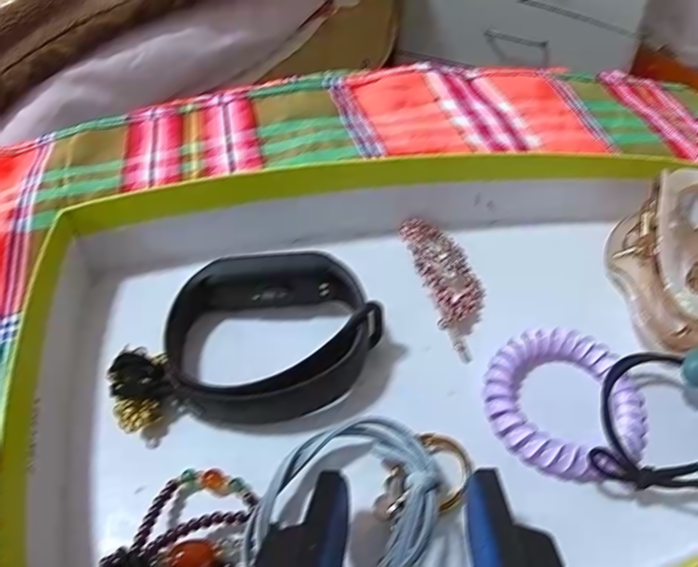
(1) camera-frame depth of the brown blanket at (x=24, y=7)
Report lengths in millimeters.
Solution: The brown blanket at (x=24, y=7) sits about 367 mm away.
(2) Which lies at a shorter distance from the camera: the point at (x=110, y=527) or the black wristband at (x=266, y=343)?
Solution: That would be the point at (x=110, y=527).
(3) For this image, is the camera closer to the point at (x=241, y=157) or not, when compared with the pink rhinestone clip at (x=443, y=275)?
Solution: no
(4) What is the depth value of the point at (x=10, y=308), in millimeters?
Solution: I'd estimate 178 mm.
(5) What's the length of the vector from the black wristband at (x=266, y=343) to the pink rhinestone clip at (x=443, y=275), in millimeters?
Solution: roughly 67 mm
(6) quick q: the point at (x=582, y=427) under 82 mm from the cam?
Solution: no
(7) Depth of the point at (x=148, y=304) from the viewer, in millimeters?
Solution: Maybe 178 mm.
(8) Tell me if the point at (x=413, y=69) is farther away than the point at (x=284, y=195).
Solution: yes
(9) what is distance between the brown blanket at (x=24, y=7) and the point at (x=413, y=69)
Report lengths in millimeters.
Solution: Approximately 366 mm.
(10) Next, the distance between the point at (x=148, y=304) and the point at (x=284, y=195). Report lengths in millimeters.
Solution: Straight line: 61 mm.
